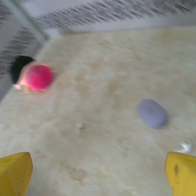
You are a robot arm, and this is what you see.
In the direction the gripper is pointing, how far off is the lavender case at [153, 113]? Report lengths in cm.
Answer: 18.1
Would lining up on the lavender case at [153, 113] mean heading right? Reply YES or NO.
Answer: YES
